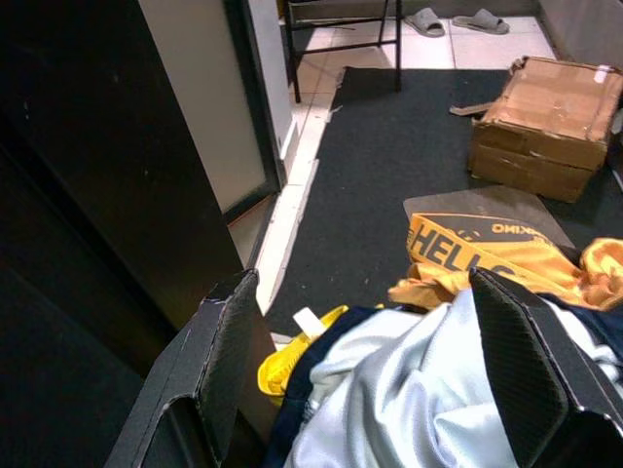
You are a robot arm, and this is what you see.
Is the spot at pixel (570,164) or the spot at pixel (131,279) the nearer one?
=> The spot at pixel (131,279)
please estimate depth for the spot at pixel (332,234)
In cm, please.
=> Roughly 104.0 cm
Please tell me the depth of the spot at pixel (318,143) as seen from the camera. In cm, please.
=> Roughly 129.4 cm
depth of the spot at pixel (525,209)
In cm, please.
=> Roughly 103.8 cm
